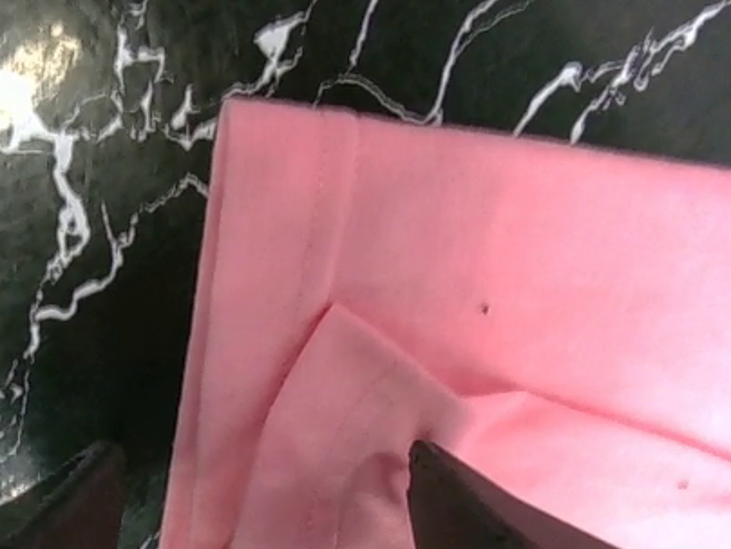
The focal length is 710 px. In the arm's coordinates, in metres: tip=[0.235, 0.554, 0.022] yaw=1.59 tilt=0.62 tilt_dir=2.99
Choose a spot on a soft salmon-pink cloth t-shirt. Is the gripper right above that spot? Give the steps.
Soft salmon-pink cloth t-shirt: at (610, 327)
Going straight down, the gripper lands at: (261, 458)
Offset right in the image ≈ 0.076 m
Offset up in the image ≈ 0.026 m
Image right, in the arm's axes = (cos(yaw), sin(yaw)) = (cos(1.59), sin(1.59)) = (-0.019, 1.000)
Image up, in the arm's axes = (-sin(yaw), cos(yaw)) = (-1.000, -0.019)
Move = offset right · image right + offset up · image up = 0.076 · (-0.019, 1.000) + 0.026 · (-1.000, -0.019) = (-0.027, 0.076) m
Target = tip + move = (0.235, 0.554) + (-0.027, 0.076) = (0.208, 0.630) m
Distance to move = √((-0.027)² + 0.076²) = 0.081 m
Lined up (within 0.02 m)? 0.081 ≥ 0.02, so no
